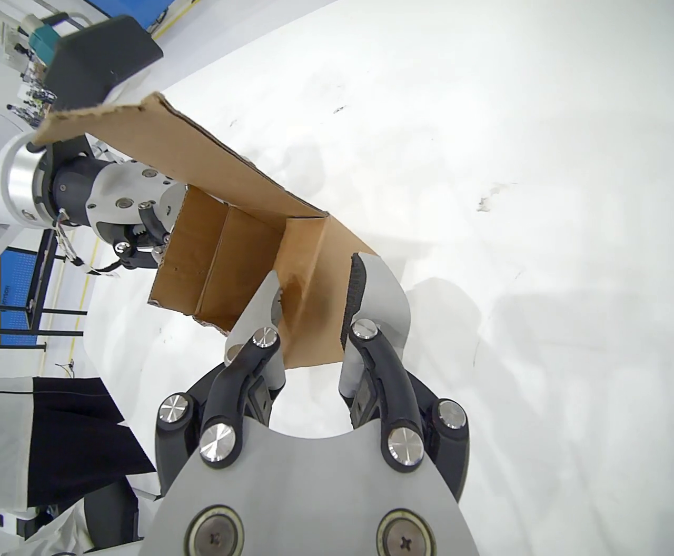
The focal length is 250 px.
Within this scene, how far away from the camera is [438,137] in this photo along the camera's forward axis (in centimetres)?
17.3

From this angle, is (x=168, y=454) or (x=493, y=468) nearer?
(x=168, y=454)

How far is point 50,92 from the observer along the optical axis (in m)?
0.128

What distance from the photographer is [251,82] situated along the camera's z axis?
325mm

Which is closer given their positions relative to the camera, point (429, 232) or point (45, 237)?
point (429, 232)

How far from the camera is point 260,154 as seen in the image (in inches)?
11.35

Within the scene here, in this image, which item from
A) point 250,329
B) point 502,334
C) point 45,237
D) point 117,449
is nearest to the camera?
point 250,329

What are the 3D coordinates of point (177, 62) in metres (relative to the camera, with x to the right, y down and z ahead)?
(-1.284, -1.923, 2.191)

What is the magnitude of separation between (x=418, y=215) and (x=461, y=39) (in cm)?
14.3

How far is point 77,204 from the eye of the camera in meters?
0.187

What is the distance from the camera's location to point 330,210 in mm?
217

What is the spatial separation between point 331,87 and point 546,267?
0.240 metres

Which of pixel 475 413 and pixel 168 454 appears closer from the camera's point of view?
pixel 168 454

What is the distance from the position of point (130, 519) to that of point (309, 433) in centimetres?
107.4

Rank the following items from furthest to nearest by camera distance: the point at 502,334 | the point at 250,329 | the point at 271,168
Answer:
the point at 271,168, the point at 502,334, the point at 250,329

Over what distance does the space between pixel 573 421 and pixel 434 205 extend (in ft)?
0.459

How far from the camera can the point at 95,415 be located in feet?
2.180

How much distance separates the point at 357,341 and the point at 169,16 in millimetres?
4368

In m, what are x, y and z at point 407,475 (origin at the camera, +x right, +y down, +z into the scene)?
(0.019, 0.044, 0.052)

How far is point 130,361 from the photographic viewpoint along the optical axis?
38.8 centimetres

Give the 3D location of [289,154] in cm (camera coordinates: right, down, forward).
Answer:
(-3.2, -12.3, 26.0)

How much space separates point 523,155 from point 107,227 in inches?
11.14

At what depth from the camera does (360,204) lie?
202 mm
